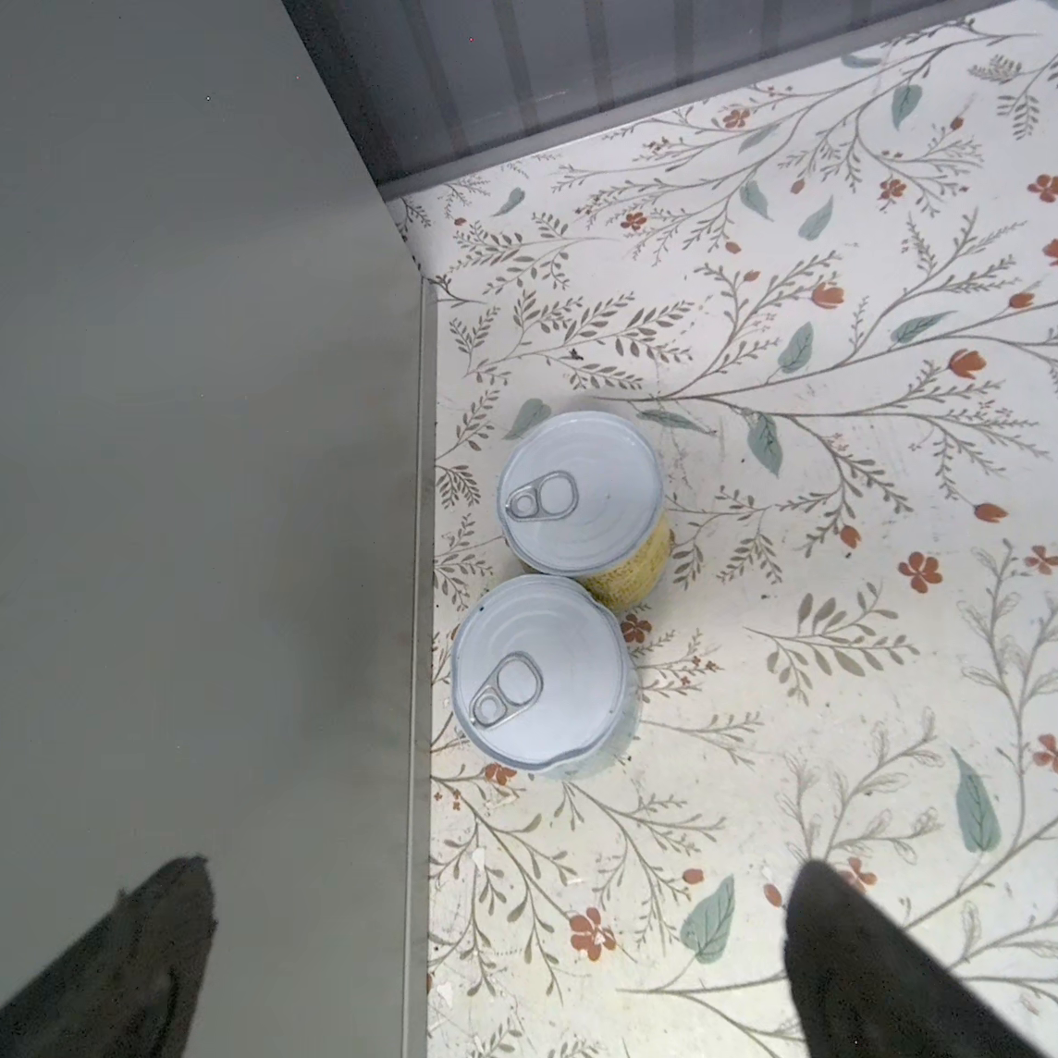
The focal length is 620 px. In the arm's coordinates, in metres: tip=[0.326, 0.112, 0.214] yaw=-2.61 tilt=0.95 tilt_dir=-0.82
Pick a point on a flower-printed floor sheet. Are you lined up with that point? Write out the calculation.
Flower-printed floor sheet: at (989, 310)
Spot straight below the gripper: (629, 870)
Offset right in the picture ≈ 0.202 m
Offset up in the picture ≈ 0.234 m
Picture right, in the arm's axes = (cos(yaw), sin(yaw)) = (cos(-2.61), sin(-2.61)) = (-0.862, -0.507)
Picture up, in the arm's axes = (-sin(yaw), cos(yaw)) = (0.507, -0.862)
Move = offset right × picture right + offset up × picture up = 0.202 × (-0.862, -0.507) + 0.234 × (0.507, -0.862) = (-0.055, -0.304) m
Target = tip + move = (0.326, 0.112) + (-0.055, -0.304) = (0.271, -0.192) m
Distance to move = √((-0.055)² + (-0.304)²) = 0.309 m
Lined up (within 0.02 m)? 0.309 ≥ 0.02, so no
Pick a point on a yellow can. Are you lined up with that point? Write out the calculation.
Yellow can: at (582, 483)
Spot straight below the gripper: (629, 870)
Offset right in the picture ≈ 0.000 m
Offset up in the picture ≈ 0.146 m
Picture right, in the arm's axes = (cos(yaw), sin(yaw)) = (cos(-2.61), sin(-2.61)) = (-0.862, -0.507)
Picture up, in the arm's axes = (-sin(yaw), cos(yaw)) = (0.507, -0.862)
Move = offset right × picture right + offset up × picture up = 0.000 × (-0.862, -0.507) + 0.146 × (0.507, -0.862) = (0.074, -0.126) m
Target = tip + move = (0.326, 0.112) + (0.074, -0.126) = (0.400, -0.014) m
Distance to move = √(0.074² + (-0.126)²) = 0.146 m
Lined up (within 0.02 m)? 0.146 ≥ 0.02, so no
